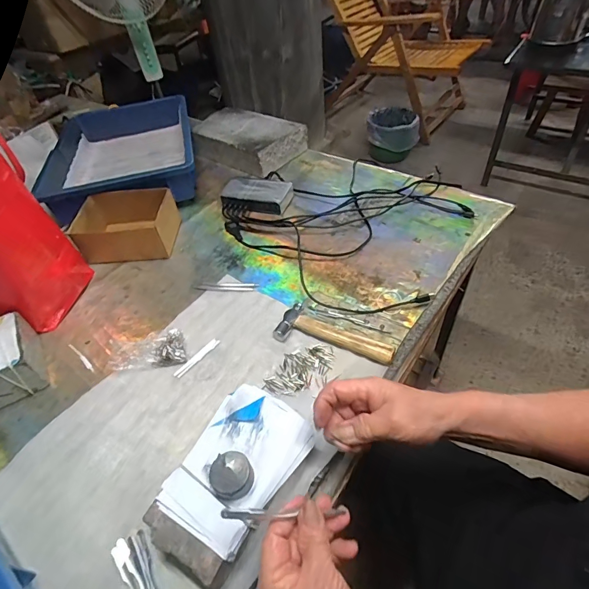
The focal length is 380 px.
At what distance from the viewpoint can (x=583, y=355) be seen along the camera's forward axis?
1.004 meters

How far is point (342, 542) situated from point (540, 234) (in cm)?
136.8

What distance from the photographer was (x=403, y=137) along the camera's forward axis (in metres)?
1.619

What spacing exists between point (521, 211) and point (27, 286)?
149.2 cm

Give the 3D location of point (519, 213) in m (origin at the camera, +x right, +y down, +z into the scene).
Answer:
(0.811, -0.293, 1.370)

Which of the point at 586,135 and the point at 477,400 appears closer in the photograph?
the point at 477,400

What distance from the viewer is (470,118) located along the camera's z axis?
205.0 cm

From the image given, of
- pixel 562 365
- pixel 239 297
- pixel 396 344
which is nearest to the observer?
pixel 396 344

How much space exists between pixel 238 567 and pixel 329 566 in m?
0.123

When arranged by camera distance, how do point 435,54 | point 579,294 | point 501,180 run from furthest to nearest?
point 435,54 > point 501,180 > point 579,294

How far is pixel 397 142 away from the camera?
1.642 m

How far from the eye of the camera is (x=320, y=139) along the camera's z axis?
1848mm

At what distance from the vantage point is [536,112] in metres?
1.679

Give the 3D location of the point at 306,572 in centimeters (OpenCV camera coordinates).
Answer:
(0.9, 19.6, 26.8)

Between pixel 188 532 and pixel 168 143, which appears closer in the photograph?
pixel 188 532

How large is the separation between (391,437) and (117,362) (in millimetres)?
355

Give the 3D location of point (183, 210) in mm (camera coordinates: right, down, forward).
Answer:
(-217, -165, 746)

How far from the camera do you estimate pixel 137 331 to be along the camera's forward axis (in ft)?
1.766

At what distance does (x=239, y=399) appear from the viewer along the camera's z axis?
414 millimetres

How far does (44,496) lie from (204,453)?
0.184m

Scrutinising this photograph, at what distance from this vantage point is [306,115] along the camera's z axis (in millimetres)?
1764

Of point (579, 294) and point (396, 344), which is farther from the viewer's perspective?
point (579, 294)

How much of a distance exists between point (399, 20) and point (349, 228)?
129.1 cm
